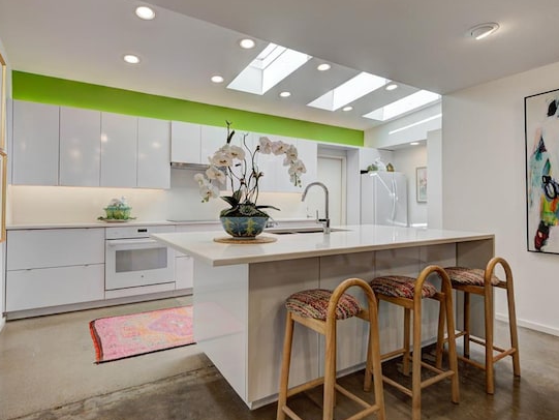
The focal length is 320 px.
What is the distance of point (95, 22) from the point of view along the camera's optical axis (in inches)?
104

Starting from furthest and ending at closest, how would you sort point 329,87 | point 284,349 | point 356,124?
point 356,124 → point 329,87 → point 284,349

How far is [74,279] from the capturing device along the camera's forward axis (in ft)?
10.9

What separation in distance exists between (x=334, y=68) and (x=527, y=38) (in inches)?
68.4

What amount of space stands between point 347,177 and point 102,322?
185 inches

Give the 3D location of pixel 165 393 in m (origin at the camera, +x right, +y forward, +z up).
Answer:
(-0.67, 1.91, -1.09)

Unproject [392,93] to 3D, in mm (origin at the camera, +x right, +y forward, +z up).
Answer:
(1538, 4462, 1593)

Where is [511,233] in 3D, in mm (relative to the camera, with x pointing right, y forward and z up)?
(2205, 3125, -220)

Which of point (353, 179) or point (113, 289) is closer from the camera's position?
point (113, 289)

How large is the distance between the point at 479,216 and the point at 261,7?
287 centimetres

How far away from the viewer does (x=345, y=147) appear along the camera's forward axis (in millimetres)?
5855

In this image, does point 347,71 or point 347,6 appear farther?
point 347,71

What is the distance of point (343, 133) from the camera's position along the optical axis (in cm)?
623

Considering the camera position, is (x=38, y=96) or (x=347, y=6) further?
(x=38, y=96)

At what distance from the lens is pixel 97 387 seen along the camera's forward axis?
197cm

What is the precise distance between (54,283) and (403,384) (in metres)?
3.29

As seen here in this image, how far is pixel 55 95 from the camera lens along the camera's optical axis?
372cm

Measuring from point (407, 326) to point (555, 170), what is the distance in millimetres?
1983

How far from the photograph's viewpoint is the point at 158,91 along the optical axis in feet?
13.7

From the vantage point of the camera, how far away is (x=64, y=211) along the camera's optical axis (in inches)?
150

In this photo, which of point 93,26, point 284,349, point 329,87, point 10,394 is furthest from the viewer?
point 329,87

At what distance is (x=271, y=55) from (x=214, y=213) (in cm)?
229

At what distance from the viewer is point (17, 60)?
3286mm
